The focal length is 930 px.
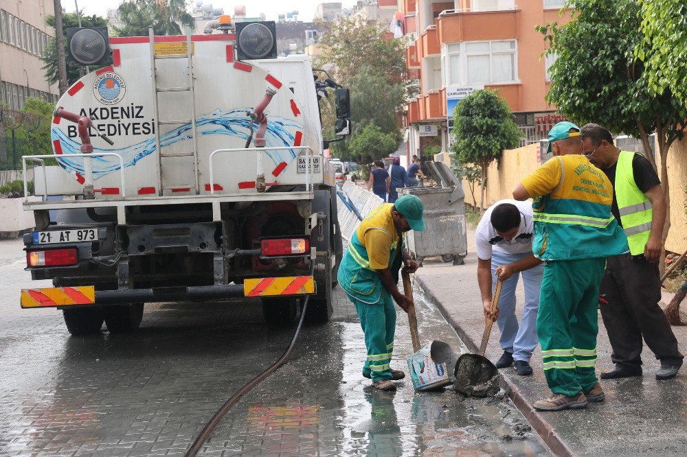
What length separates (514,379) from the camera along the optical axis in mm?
6613

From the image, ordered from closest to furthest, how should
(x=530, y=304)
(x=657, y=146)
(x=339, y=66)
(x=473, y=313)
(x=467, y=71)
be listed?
1. (x=530, y=304)
2. (x=473, y=313)
3. (x=657, y=146)
4. (x=467, y=71)
5. (x=339, y=66)

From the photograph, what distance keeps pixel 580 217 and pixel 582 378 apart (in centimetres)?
102

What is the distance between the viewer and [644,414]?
17.9ft

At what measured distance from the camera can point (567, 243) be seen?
220 inches

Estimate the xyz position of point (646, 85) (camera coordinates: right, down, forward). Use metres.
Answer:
(3.17, -1.50, 9.72)

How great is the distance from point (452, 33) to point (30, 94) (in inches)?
1026

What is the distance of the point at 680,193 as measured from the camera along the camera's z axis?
1132 centimetres

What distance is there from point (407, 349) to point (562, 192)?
3223 mm

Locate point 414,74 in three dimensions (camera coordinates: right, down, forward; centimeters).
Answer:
(424, -919, 5544)

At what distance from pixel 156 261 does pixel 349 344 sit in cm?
199

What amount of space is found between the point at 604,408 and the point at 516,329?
4.81 feet

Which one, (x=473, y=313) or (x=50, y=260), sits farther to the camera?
(x=473, y=313)

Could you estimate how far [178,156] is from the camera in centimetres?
863

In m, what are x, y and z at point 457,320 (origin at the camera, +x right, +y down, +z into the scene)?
(1.15, 0.93, 9.41)

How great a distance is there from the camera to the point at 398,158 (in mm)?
21562

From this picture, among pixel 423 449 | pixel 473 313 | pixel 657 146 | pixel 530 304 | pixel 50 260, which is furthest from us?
pixel 657 146

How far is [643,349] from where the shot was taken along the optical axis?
7.39m

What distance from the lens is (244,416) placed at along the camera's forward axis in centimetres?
618

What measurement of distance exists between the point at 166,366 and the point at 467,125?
1605 centimetres

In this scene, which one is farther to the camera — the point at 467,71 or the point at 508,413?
the point at 467,71

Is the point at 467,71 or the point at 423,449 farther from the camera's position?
the point at 467,71

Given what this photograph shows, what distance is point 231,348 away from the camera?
28.6 feet
